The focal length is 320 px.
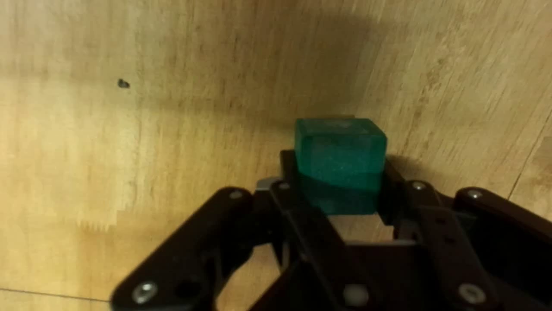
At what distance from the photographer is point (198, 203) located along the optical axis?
0.616 feet

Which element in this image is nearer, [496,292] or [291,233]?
[496,292]

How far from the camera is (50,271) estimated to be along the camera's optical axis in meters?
0.200

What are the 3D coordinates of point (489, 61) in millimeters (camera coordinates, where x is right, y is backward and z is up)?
(112, -167, 51)

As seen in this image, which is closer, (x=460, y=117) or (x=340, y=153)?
(x=340, y=153)

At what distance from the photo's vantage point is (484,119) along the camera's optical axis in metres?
0.176

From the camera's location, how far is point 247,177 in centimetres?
18.4

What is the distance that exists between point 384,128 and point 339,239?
0.348 ft

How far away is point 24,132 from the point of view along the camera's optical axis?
17.4 centimetres

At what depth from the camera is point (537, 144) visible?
18.1 centimetres

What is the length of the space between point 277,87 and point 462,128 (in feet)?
0.347

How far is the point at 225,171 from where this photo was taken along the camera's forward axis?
0.598 ft

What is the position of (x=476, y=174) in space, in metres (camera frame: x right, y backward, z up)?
(0.116, -0.186, -0.010)

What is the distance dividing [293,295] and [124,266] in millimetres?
163

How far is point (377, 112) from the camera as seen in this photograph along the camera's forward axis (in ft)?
0.571

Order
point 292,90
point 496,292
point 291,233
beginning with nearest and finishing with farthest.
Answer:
1. point 496,292
2. point 291,233
3. point 292,90

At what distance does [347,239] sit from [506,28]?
143 mm

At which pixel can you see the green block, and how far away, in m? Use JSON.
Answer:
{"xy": [340, 166], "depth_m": 0.140}
